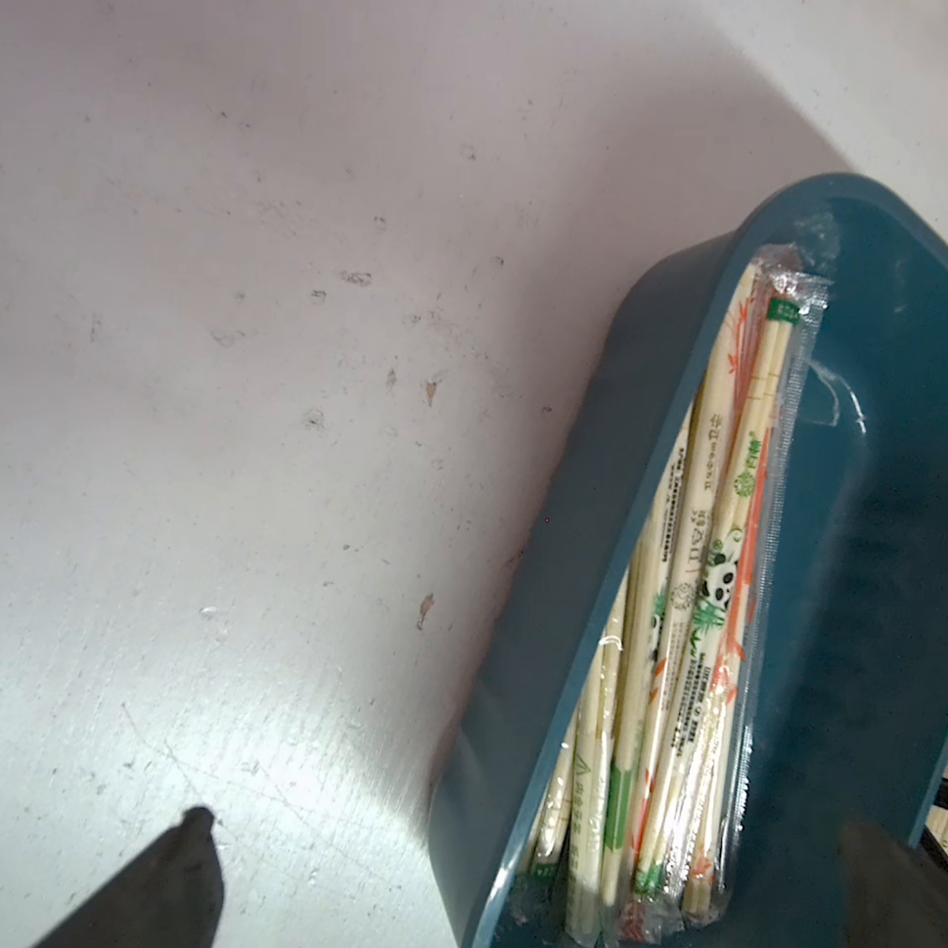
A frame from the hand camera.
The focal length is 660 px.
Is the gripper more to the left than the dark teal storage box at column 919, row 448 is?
Yes
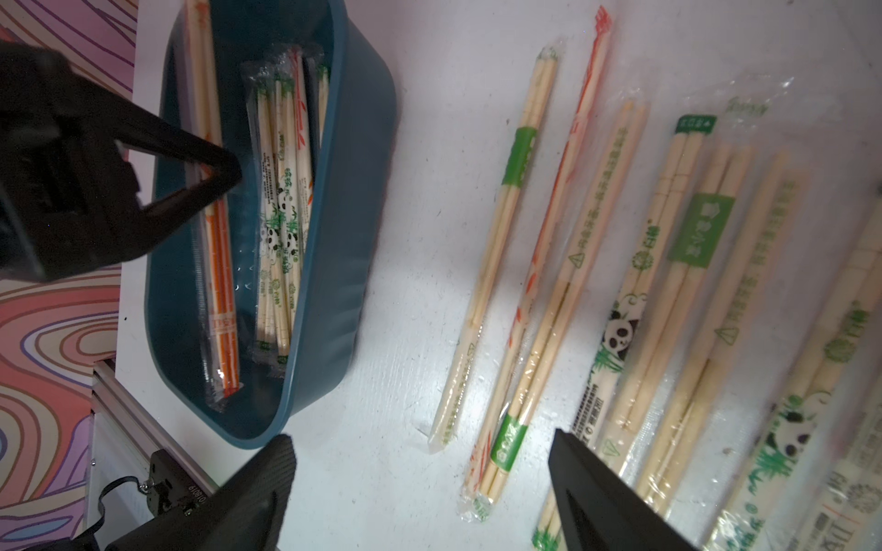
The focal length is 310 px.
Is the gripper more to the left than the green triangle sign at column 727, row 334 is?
Yes
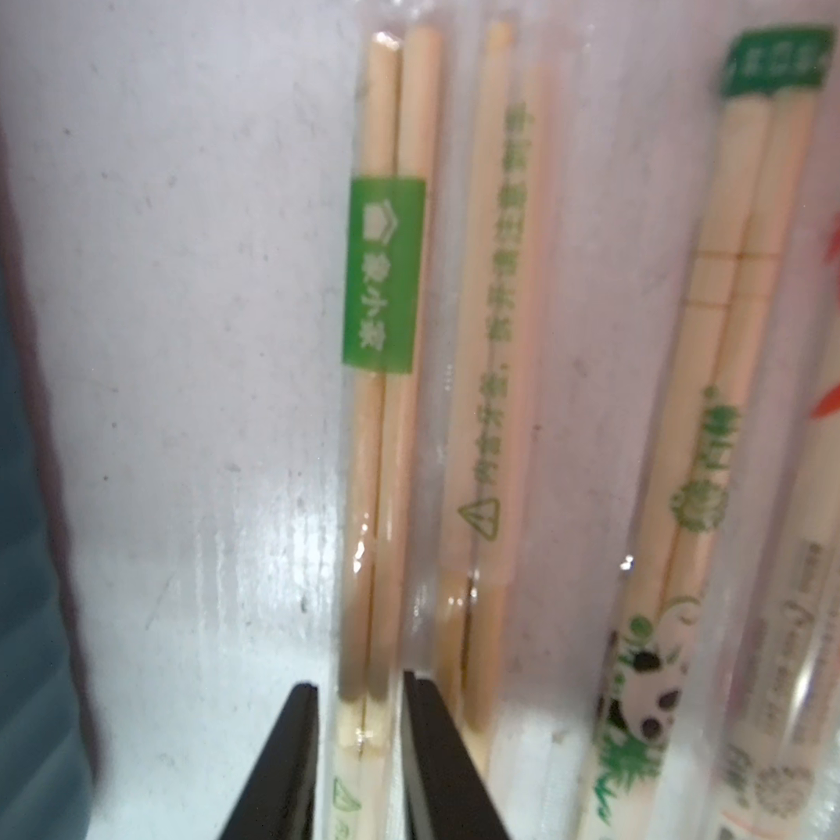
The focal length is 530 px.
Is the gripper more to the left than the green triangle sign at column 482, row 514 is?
Yes
